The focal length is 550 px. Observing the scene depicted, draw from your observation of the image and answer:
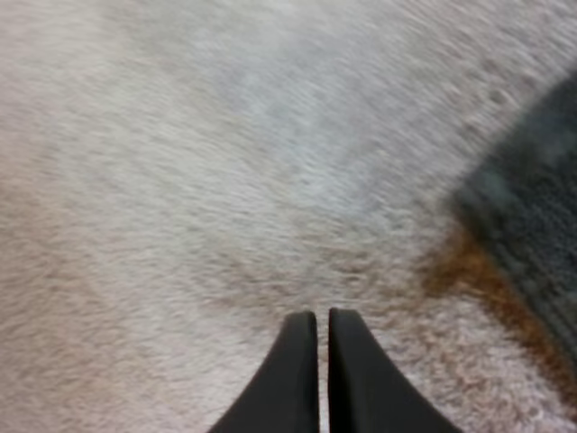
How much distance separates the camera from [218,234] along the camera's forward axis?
19.6 cm

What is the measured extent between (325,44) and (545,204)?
84 millimetres

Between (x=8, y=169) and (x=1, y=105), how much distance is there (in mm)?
28

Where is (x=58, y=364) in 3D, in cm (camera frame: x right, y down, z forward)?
(-9.6, 5.7, 22.4)

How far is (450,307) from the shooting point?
16.5cm

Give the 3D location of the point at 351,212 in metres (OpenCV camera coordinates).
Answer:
(0.018, -0.004, 0.177)

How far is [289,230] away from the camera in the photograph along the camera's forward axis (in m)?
0.185

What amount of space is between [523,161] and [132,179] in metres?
0.137

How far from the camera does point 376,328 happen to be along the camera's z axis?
174 mm

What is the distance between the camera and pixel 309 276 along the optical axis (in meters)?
0.183

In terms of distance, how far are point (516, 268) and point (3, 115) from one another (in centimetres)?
21.1

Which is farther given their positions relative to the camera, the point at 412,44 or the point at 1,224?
the point at 1,224

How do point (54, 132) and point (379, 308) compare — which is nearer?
point (379, 308)

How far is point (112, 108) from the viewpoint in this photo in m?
0.212

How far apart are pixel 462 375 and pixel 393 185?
6.1 cm

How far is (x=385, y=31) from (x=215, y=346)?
0.121 metres

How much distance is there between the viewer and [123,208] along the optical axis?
0.692 feet

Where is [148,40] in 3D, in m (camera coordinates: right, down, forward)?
(-0.054, -0.069, 0.205)

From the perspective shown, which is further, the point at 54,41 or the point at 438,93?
the point at 54,41

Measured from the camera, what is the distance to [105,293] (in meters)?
0.215

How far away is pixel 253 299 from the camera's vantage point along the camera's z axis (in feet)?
0.626
